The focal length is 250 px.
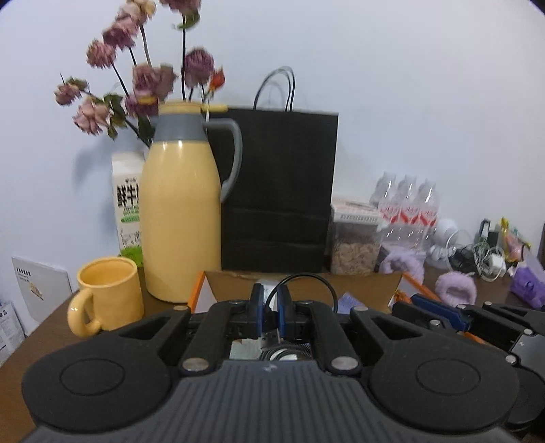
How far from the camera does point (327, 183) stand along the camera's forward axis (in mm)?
470

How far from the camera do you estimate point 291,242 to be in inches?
19.96

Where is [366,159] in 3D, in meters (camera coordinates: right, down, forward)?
(0.231, -0.165, 0.569)

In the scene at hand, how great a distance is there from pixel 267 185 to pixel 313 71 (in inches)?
11.93

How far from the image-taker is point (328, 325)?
8.0 cm

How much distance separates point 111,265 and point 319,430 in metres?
0.397

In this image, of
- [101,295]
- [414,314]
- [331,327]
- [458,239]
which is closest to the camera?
[331,327]

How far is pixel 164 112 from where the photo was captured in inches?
12.88

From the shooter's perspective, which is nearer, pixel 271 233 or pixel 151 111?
pixel 151 111

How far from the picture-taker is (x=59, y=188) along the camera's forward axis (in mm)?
590

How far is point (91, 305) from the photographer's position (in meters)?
0.260

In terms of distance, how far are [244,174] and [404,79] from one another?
1.564 ft

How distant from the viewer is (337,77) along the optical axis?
1.677ft

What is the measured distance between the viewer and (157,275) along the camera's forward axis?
0.367 m

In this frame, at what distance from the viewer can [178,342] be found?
0.248 ft

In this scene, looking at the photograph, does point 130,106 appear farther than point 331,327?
Yes

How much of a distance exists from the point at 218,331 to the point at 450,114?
76.1 centimetres

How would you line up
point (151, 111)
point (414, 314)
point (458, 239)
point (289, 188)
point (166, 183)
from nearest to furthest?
point (414, 314) → point (166, 183) → point (151, 111) → point (289, 188) → point (458, 239)

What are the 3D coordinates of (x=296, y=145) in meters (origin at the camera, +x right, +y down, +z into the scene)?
(0.047, -0.154, 0.460)

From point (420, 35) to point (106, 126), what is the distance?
0.798 m

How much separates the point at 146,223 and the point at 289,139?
0.292 metres

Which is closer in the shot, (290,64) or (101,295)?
(101,295)

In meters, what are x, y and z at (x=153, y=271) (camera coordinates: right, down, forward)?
(-0.185, 0.069, 0.368)
